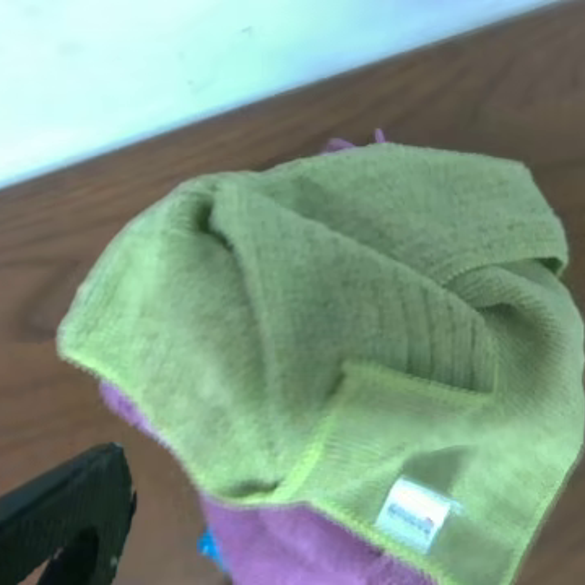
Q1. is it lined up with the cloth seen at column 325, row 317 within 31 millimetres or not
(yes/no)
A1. Yes.

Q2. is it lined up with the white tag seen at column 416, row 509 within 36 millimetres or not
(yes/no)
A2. No.

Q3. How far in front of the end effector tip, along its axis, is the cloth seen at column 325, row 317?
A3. 6.6 centimetres or so.

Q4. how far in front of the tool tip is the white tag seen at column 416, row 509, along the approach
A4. Roughly 5.7 centimetres.

